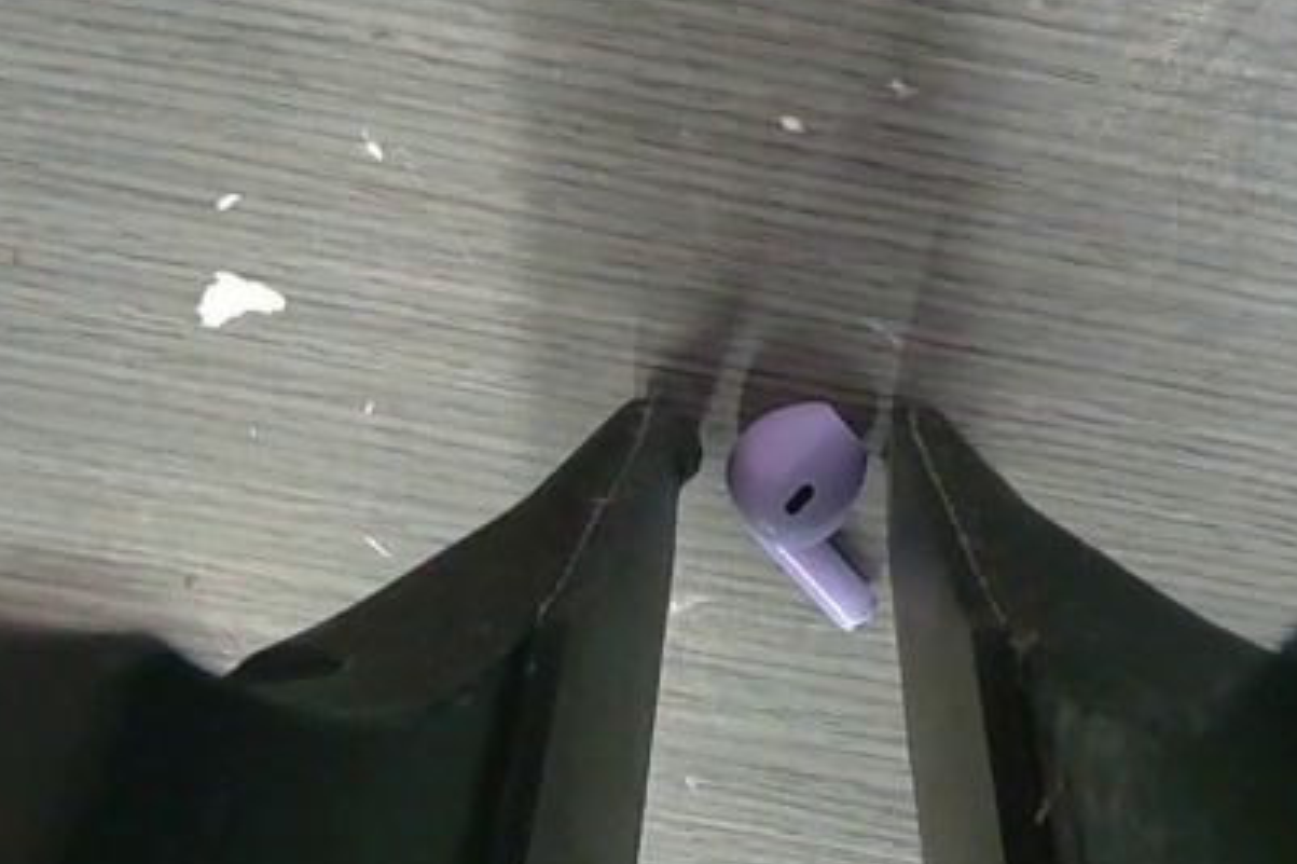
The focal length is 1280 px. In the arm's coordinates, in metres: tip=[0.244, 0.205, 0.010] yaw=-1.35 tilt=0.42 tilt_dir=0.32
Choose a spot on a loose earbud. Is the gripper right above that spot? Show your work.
Loose earbud: at (800, 490)
Spot straight below the gripper: (779, 432)
Offset right in the image ≈ 0.003 m
Offset up in the image ≈ -0.005 m
Image right, in the arm's axes = (cos(yaw), sin(yaw)) = (cos(-1.35), sin(-1.35)) = (0.219, -0.976)
Image up, in the arm's axes = (-sin(yaw), cos(yaw)) = (0.976, 0.219)
Move = offset right * image right + offset up * image up = 0.003 * (0.219, -0.976) + (-0.005) * (0.976, 0.219) = (-0.004, -0.004) m
Goal = tip + move = (0.244, 0.205) + (-0.004, -0.004) = (0.240, 0.201) m
Length of the move = sqrt((-0.004)^2 + (-0.004)^2) = 0.006 m
Lined up (within 0.02 m)? 0.006 < 0.02, so yes
